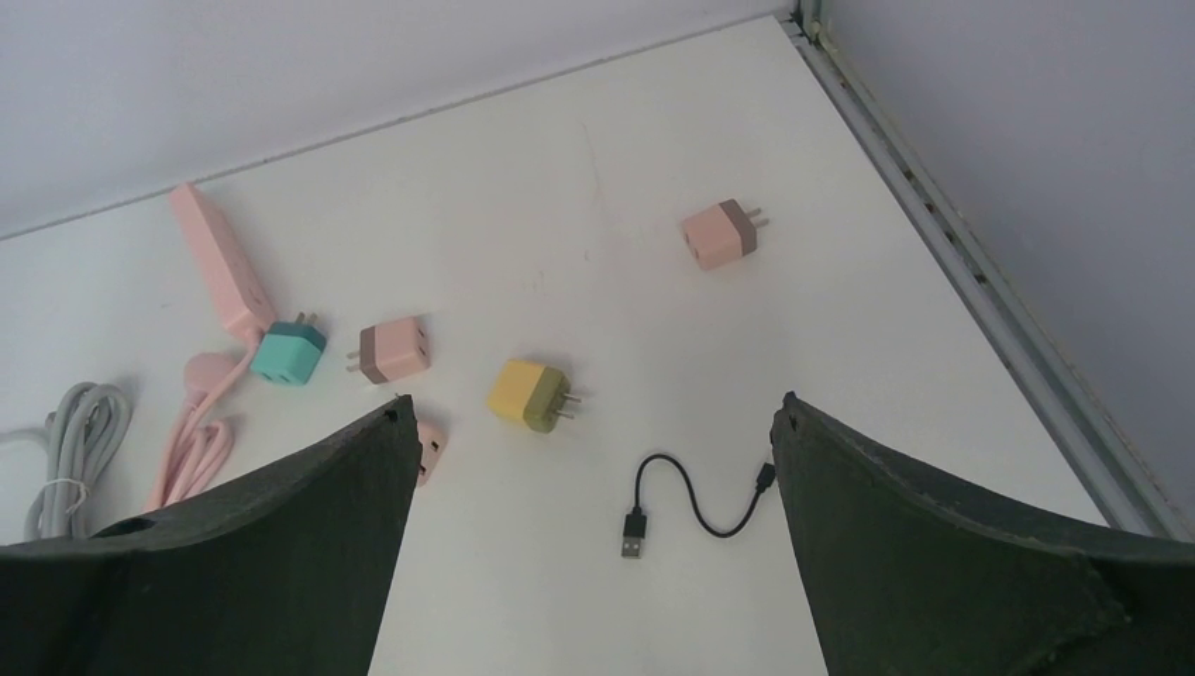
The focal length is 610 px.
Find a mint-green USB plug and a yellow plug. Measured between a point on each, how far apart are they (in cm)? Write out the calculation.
Mint-green USB plug: at (288, 352), depth: about 47.5 cm
Yellow plug: at (529, 395), depth: about 40.8 cm
Offset in the image plane: about 19.9 cm
Depth offset = 47.5 - 40.8 = 6.7 cm
Straight-line distance = sqrt(offset in the image plane^2 + depth offset^2) = sqrt(19.9^2 + 6.7^2) = 21.0 cm
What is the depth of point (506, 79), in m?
0.660
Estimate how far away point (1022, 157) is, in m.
0.395
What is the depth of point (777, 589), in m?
0.340
